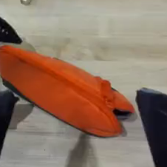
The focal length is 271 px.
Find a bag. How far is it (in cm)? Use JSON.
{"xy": [63, 88], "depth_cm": 38.2}
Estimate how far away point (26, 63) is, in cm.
39.3
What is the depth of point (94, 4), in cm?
52.2
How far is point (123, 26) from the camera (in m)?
0.50
